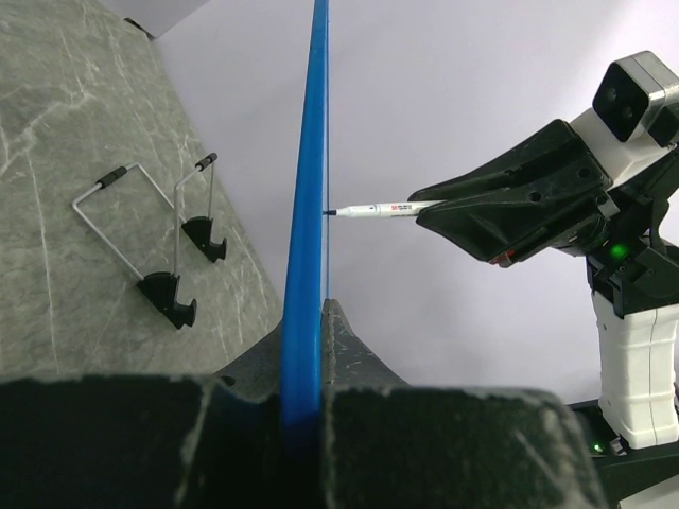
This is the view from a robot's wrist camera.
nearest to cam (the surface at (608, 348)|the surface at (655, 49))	the surface at (608, 348)
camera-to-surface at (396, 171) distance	744 mm
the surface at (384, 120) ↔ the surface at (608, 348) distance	501 mm
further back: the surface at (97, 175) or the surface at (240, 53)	the surface at (240, 53)
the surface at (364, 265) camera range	773 mm
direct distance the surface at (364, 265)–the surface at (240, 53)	457 mm
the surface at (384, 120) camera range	737 mm
